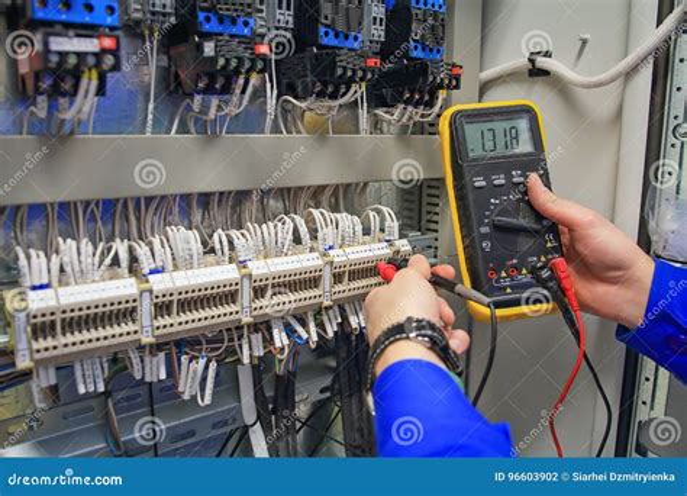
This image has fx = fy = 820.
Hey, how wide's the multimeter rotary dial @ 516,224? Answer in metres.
0.048 metres
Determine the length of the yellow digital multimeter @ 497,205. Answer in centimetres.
18.5 centimetres
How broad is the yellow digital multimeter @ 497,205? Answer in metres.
0.087 metres
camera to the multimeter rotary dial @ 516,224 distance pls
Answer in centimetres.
69.8 centimetres
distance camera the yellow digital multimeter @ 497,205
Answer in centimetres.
70.2 centimetres
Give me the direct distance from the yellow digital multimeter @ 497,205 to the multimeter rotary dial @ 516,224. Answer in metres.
0.023 metres
